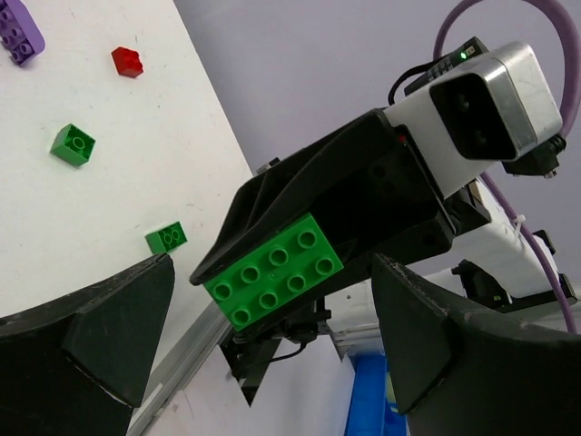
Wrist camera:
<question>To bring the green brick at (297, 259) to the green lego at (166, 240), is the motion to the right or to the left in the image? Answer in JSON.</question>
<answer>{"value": "left"}</answer>
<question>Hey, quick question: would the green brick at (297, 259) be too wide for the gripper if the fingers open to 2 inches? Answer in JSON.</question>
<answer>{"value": false}</answer>
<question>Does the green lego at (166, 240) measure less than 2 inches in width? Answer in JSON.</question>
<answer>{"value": true}</answer>
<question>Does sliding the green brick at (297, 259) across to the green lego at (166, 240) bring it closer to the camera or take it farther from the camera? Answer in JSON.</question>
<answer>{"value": "farther"}</answer>
